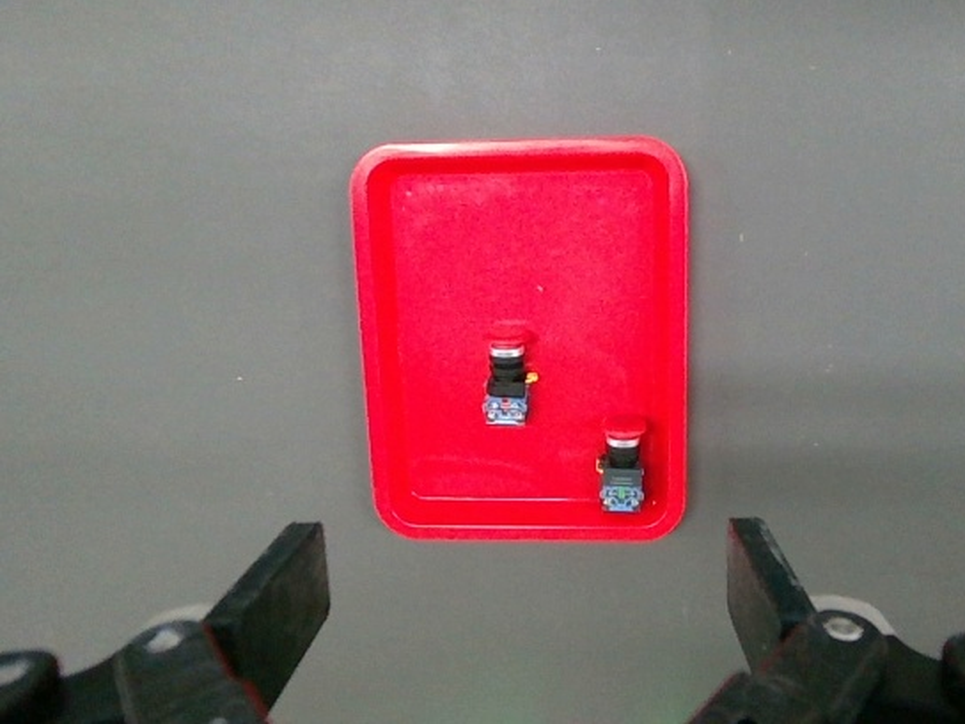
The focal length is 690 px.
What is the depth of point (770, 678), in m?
0.088
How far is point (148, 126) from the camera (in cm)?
57.3
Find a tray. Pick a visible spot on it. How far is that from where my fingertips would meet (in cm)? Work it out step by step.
Where the fingertips would meet: at (529, 565), depth: about 16.4 cm
Tray: at (426, 263), depth: about 57.7 cm
Forward = object depth - fingertip depth = 57.7 - 16.4 = 41.3 cm
Right of the fingertips: about -11.2 cm
Down from the fingertips: about -9.8 cm
Distance = sqrt(forward^2 + right^2 + down^2) = sqrt(41.3^2 + (-11.2)^2 + (-9.8)^2) = 43.9 cm
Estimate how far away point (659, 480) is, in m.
0.588
